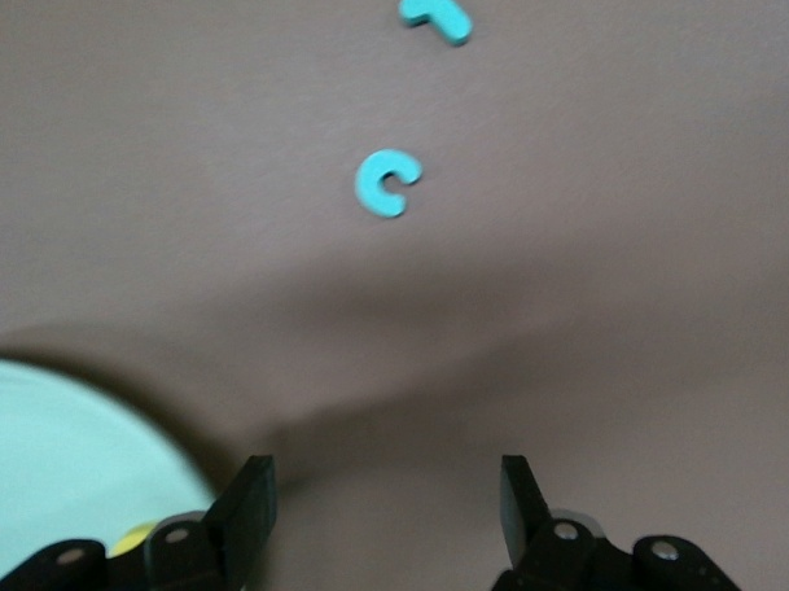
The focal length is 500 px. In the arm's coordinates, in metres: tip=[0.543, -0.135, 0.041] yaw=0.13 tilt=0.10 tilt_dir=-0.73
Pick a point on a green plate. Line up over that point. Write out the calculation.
Green plate: at (65, 450)
Going straight down, the gripper lands at: (386, 412)
Error right in the picture ≈ -0.128 m
Error up in the picture ≈ -0.006 m
Picture right, in the arm's axes = (cos(yaw), sin(yaw)) = (cos(0.13), sin(0.13)) = (0.992, 0.130)
Picture up, in the arm's axes = (-sin(yaw), cos(yaw)) = (-0.130, 0.992)
Move = error right × picture right + error up × picture up = -0.128 × (0.992, 0.130) + (-0.006) × (-0.130, 0.992) = (-0.126, -0.023) m
Target = tip + move = (0.543, -0.135) + (-0.126, -0.023) = (0.417, -0.158) m
Distance to move = √((-0.126)² + (-0.023)²) = 0.128 m
Lined up before moving (within 0.02 m)? 0.128 ≥ 0.02, so no
